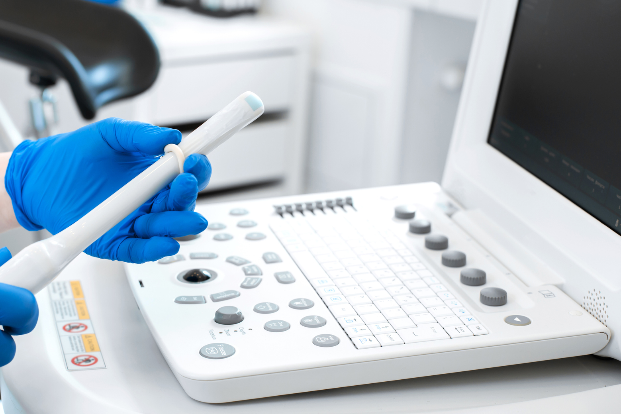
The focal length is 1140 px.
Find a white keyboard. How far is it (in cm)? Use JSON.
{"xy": [343, 299], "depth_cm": 83.2}
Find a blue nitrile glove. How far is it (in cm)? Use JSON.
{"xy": [99, 175], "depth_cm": 93.1}
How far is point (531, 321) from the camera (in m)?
0.809
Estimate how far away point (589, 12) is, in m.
0.854
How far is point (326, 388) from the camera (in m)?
0.785
